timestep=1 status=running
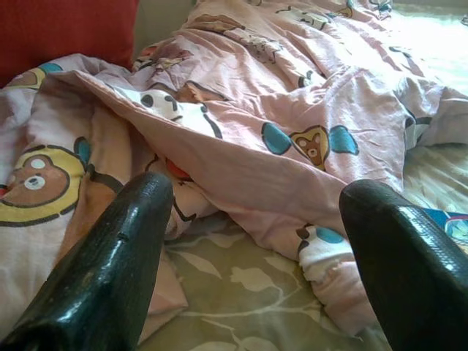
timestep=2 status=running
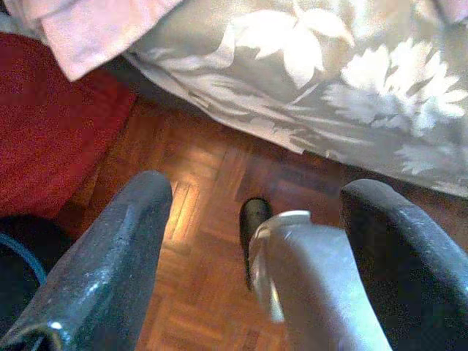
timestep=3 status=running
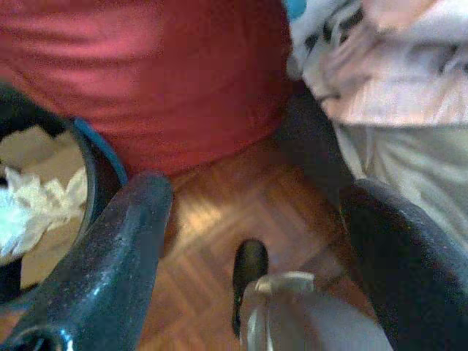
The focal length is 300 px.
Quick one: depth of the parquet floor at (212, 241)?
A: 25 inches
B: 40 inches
A

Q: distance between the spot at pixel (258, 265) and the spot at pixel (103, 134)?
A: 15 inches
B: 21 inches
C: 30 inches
A

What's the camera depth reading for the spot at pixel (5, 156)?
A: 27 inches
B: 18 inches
B

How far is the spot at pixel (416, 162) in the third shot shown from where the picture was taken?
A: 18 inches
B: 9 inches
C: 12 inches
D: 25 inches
C

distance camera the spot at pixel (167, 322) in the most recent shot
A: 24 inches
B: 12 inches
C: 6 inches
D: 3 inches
A

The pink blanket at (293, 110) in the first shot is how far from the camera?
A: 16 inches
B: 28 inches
A

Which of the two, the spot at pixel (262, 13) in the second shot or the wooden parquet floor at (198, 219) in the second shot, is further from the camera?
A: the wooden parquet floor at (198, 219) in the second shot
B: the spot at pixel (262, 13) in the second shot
A

